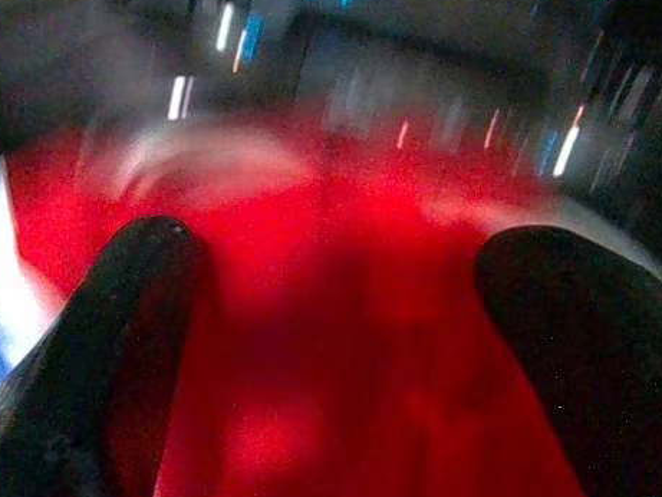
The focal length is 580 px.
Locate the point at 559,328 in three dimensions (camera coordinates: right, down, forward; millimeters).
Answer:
(31, 11, 83)

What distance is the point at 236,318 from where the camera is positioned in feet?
0.349

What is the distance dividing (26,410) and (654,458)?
0.066 metres

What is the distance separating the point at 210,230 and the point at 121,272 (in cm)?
3.4

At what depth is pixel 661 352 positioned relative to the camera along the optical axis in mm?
65

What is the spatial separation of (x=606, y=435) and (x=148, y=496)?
5.7 cm

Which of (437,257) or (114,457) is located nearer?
(114,457)

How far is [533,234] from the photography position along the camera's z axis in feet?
0.303

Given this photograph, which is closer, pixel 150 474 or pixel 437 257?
pixel 150 474

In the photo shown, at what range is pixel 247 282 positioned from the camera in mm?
107

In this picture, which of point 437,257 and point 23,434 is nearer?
point 23,434

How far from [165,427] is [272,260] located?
0.036 m

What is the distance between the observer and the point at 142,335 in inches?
2.76

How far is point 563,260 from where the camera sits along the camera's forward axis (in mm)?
84

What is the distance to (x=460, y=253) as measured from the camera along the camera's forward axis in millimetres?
113

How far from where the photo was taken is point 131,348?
0.217 feet

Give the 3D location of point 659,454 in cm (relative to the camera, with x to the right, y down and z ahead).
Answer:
(3.4, 2.2, 6.4)

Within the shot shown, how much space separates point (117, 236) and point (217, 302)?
2.4 centimetres

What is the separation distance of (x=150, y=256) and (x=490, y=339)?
0.065 meters

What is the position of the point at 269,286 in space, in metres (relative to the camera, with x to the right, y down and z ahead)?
(-0.011, 0.007, 0.107)

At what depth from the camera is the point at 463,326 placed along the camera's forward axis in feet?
0.365
